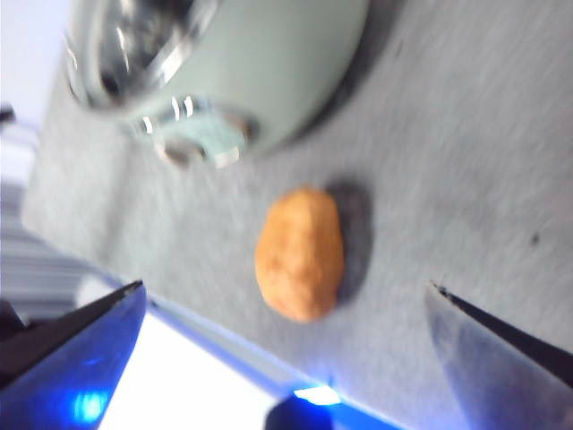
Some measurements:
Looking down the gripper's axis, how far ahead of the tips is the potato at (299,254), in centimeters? 12.4cm
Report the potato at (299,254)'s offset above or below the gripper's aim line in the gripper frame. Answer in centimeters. 5.0cm down
